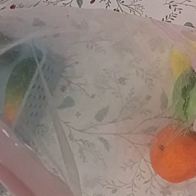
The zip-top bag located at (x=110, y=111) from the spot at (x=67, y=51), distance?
Just about 12 centimetres.
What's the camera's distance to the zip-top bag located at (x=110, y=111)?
Roughly 33 centimetres from the viewpoint.
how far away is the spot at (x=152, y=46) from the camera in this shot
Looks like 31 centimetres.
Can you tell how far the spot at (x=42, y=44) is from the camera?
It's roughly 32 centimetres from the lens.
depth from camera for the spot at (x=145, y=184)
Maybe 30 centimetres.
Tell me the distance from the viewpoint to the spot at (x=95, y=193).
The spot at (x=95, y=193) sits about 32 centimetres away.
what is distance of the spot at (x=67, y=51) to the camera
33 centimetres, roughly.
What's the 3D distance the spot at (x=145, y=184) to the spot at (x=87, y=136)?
It comes to 12 centimetres.
